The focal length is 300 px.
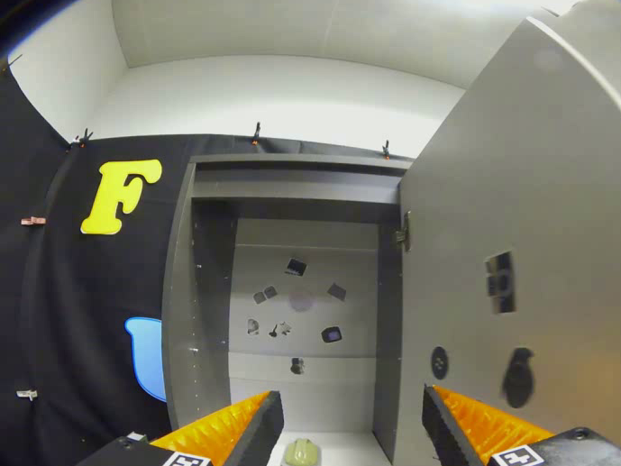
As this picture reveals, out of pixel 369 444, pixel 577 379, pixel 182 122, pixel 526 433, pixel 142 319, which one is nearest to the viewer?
pixel 526 433

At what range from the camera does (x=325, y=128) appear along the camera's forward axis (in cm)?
124.9

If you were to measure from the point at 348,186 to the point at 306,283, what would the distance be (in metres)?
0.308

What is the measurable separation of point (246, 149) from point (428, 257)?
3.129 ft

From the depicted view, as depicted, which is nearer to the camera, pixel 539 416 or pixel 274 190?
pixel 539 416

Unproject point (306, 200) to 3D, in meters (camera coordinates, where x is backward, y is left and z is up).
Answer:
(-0.464, 0.007, 0.059)

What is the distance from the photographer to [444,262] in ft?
0.934

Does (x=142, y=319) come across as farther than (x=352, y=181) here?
Yes

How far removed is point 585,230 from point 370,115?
1378mm

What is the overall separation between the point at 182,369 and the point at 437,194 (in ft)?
1.500

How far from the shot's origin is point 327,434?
517mm

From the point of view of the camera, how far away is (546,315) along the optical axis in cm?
12.6

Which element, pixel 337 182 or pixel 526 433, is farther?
pixel 337 182

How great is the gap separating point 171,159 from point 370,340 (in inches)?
35.67

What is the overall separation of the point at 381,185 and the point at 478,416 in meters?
0.417

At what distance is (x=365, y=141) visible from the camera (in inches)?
48.95

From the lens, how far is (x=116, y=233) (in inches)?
31.37

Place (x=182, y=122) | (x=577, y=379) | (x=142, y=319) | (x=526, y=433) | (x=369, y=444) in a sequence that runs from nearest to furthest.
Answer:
(x=526, y=433)
(x=577, y=379)
(x=369, y=444)
(x=142, y=319)
(x=182, y=122)

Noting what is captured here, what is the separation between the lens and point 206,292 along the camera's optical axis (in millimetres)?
526

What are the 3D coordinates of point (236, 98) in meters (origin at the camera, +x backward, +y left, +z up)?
(-1.262, 0.374, 0.745)

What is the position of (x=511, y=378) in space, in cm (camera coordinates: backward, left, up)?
(-14.2, -13.4, -11.0)

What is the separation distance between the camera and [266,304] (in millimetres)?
650

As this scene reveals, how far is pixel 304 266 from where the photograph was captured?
2.240ft
